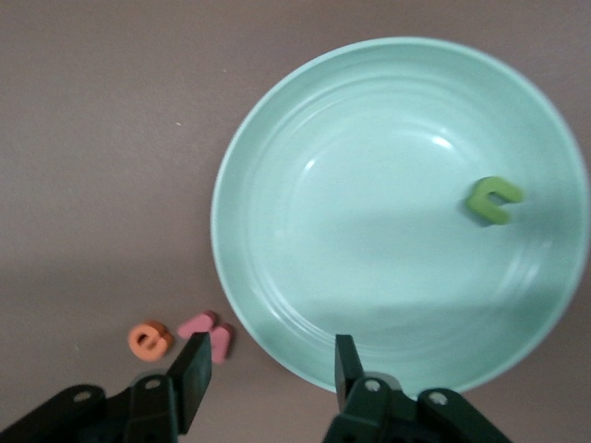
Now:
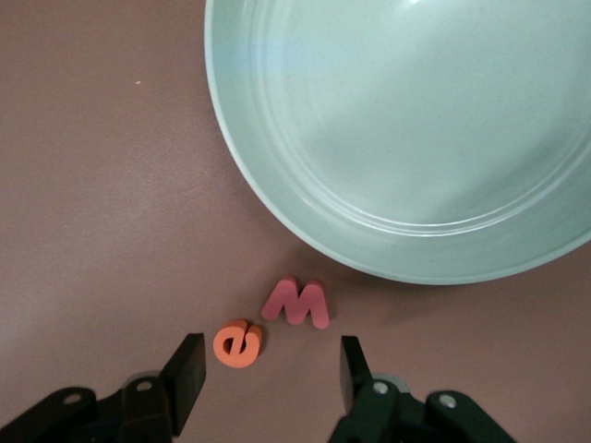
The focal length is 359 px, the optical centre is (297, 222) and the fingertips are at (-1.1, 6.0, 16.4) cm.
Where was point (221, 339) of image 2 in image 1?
[138, 332]
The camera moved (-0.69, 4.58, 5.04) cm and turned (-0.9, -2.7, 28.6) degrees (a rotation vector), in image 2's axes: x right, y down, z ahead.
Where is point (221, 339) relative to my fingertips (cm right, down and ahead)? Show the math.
Same point in image 1: (138, 332)
Lens distortion: small
With the camera's turn undone = (138, 332) rotated by (0.9, 2.7, -28.6) degrees = (227, 382)
Shift in y = 382 - 339 = 43 px
Pixels from centre = 382 - 222 = 160 px
Depth = (focal length · move down - pixels from centre · move ahead) / shift = (359 · 4.58 - 160 · 5.04) / 43 = (1644.22 - 806.4) / 43 = 837.82 / 43 = 19.5 cm
Right of the camera = (x - centre x) · depth / focal length = (221 - 297) · 19.5 / 359 = -4.1 cm
Down from the camera = (y - centre y) · depth / focal length = (339 - 222) · 19.5 / 359 = 6.4 cm
From the fingertips = (right, down, depth) - fingertips = (-4.1, 6.4, 19.5) - (-1.1, 6.0, 16.4) = (-3.0, 0.4, 3.1) cm
Between the fingers? no
